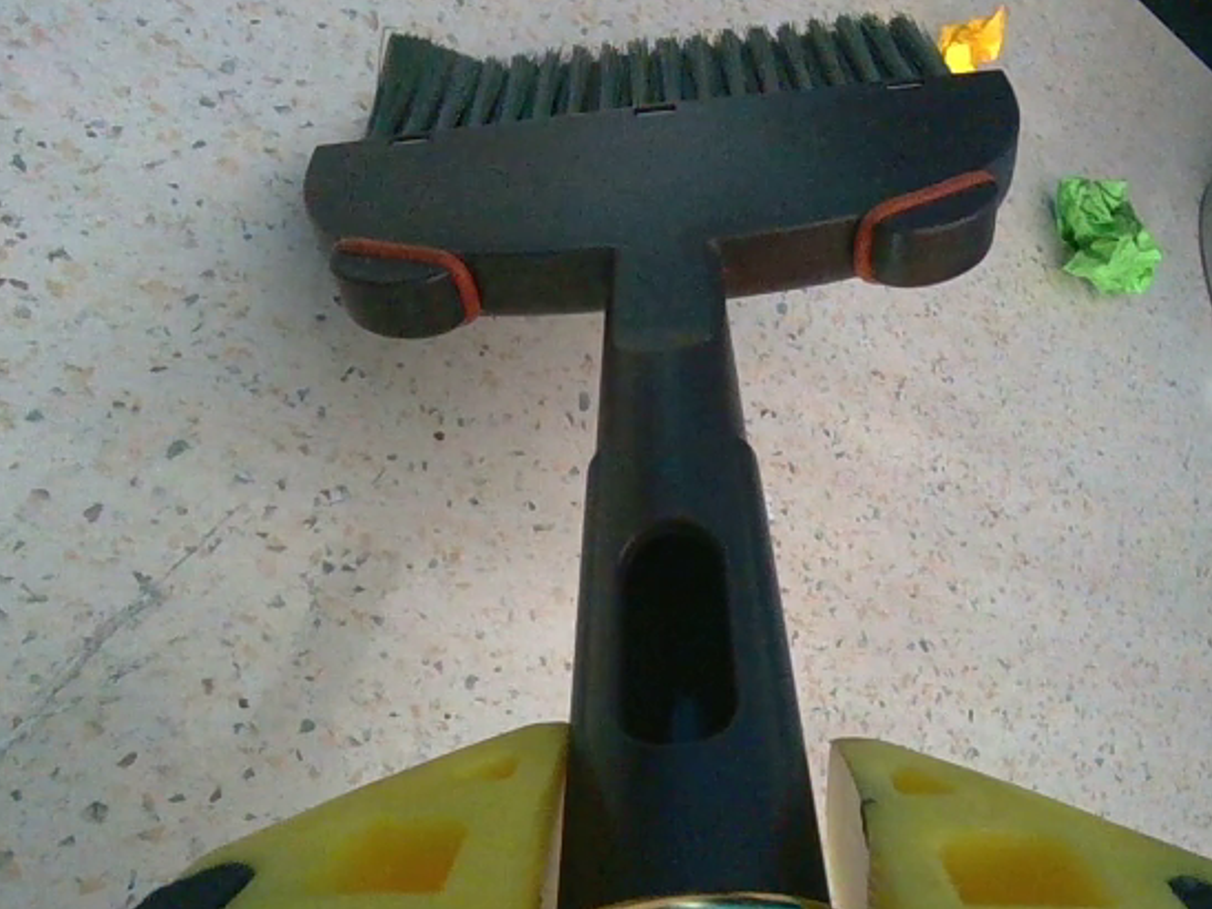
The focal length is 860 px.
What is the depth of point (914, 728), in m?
0.265
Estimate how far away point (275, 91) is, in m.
0.202
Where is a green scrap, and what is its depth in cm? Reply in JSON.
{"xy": [1104, 233], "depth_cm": 37.0}
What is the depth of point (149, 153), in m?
0.183
